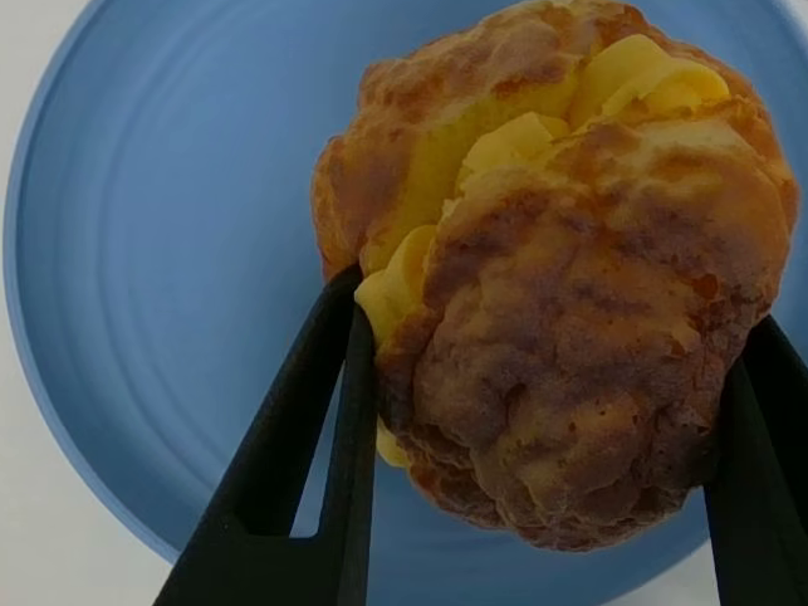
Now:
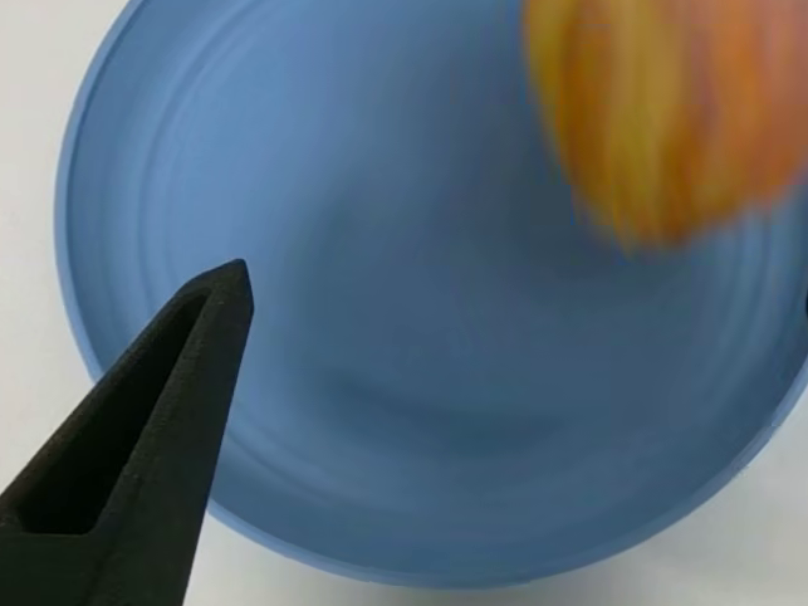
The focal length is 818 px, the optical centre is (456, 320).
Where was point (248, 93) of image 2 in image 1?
[209, 106]
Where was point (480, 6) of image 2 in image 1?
[454, 10]
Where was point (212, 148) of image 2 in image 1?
[172, 165]
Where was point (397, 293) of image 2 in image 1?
hidden
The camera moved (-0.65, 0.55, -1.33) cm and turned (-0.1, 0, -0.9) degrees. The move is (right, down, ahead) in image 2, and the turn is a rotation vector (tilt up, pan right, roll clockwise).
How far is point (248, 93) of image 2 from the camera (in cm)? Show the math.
In image 1: (209, 106)
Lens distortion: small
Without the rotation = (209, 106) rotated by (0.1, 0, 0.9) degrees = (212, 101)
Shift in x = 212 - 248 = -36 px
Pixels from centre = 212 - 456 = -244 px
Depth = (focal length × move right - pixels from centre × move ahead) / shift = (818 × (-0.65) - (-244) × (-1.33)) / (-36) = (-531.7 - 324.52) / (-36) = -856.22 / (-36) = 23.8 cm
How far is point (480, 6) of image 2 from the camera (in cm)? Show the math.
In image 1: (454, 10)
Lens distortion: small
Without the rotation = (454, 10) rotated by (0.1, 0, 0.9) degrees = (459, 8)
Shift in x = 459 - 480 = -21 px
Pixels from centre = 459 - 456 = 3 px
Depth = (focal length × move right - pixels from centre × move ahead) / shift = (818 × (-0.65) - 3 × (-1.33)) / (-21) = (-531.7 - (-3.99)) / (-21) = -527.71 / (-21) = 25.1 cm
